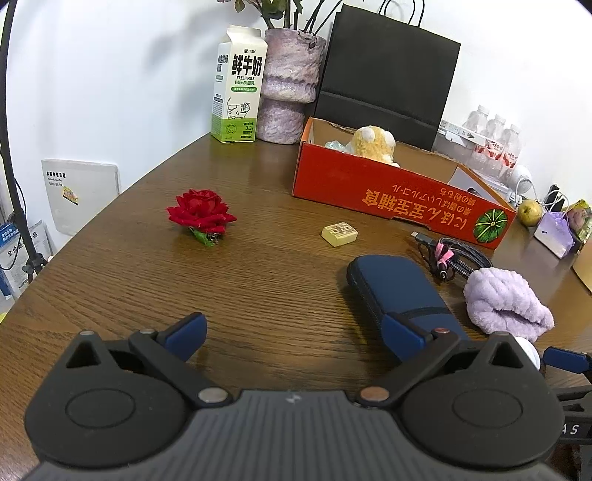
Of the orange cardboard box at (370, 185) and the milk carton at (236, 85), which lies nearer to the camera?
the orange cardboard box
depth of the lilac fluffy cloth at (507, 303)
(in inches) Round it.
approx. 7 inches
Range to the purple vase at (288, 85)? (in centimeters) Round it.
approx. 45 centimeters
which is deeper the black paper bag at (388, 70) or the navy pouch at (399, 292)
the black paper bag
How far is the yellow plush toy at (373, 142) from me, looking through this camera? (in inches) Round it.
approx. 13 inches
